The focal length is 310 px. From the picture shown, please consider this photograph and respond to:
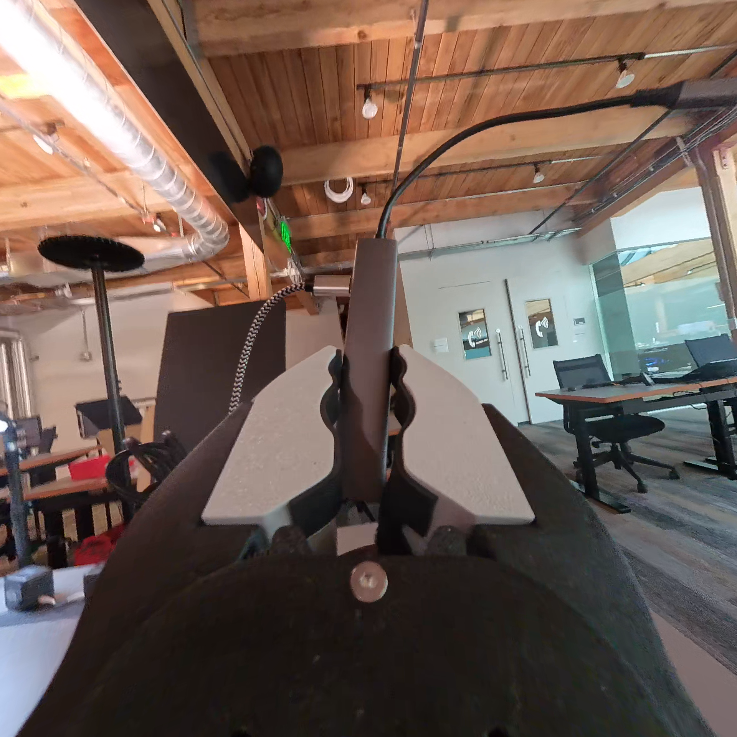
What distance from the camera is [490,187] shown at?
13.985ft

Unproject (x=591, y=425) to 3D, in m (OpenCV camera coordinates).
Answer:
(1.821, 0.465, 2.523)

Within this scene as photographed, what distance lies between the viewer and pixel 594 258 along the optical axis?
4872mm

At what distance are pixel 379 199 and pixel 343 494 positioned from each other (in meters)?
4.662

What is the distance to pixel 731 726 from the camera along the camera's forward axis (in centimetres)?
27.6

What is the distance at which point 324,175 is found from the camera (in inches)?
121.57

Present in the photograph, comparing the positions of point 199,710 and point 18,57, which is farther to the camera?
point 18,57

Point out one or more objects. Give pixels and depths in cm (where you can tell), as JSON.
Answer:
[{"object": "dark grey hub", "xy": [370, 319], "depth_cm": 13.7}, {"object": "small dark cube", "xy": [28, 586], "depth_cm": 60.2}, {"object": "black-and-white braided cable", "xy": [247, 351]}, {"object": "grey plug", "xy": [702, 93]}]

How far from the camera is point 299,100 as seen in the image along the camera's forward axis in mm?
2582

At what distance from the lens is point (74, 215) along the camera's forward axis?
298.5 centimetres

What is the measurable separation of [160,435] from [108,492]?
1.828m

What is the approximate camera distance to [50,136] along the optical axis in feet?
8.185

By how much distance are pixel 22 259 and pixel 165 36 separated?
3072 mm

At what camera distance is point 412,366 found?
111 millimetres

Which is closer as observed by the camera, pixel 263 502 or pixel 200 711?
pixel 200 711

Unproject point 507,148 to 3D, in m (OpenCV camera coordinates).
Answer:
(1.405, -2.229, 3.131)

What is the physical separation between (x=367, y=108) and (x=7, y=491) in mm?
4275

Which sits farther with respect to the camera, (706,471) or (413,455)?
(706,471)
